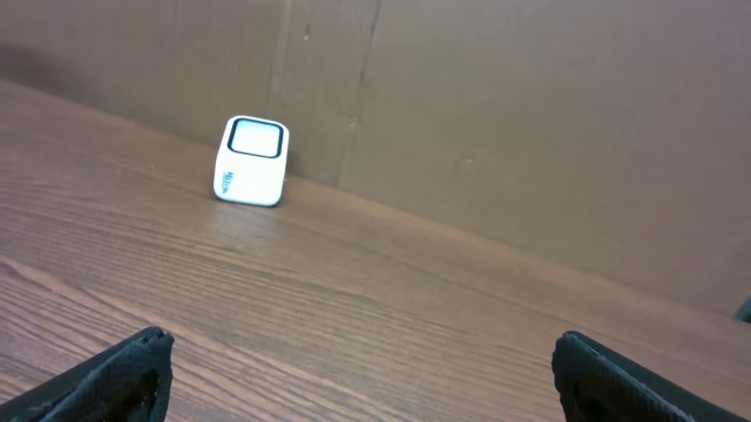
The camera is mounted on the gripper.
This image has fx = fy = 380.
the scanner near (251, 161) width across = 8.9 centimeters
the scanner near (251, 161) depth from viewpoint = 50.7 centimeters
